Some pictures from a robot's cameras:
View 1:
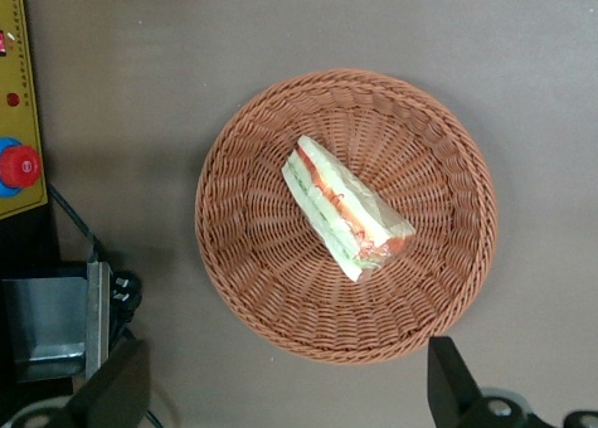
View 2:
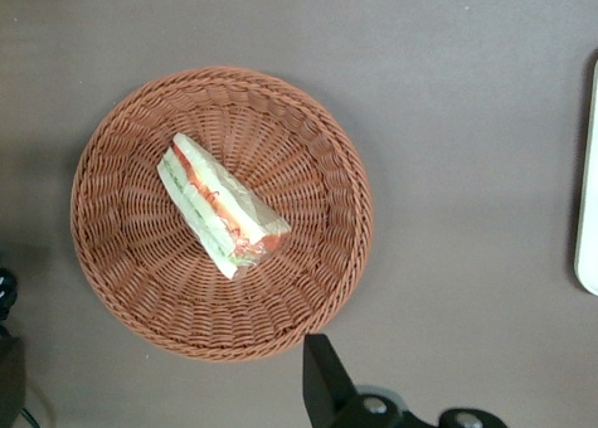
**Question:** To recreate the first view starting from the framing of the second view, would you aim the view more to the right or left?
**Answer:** Left

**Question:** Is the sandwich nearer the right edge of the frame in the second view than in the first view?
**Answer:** No

